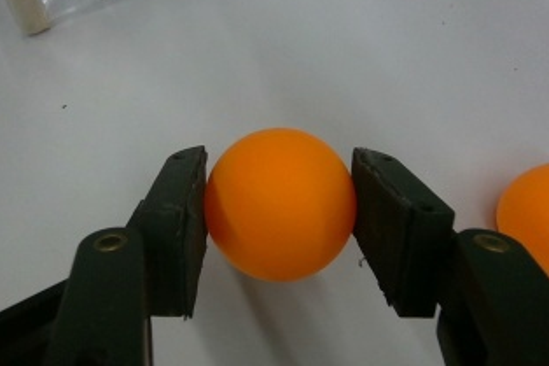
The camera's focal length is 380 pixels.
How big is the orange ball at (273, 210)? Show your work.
Physical size ≈ 3.4 cm
Opposite edges: (226, 258), (334, 151)
Size in pixels = √((334 − 226)² + (258 − 151)²) = 152 px
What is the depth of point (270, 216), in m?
0.074
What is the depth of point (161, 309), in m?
0.071
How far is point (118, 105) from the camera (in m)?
0.149
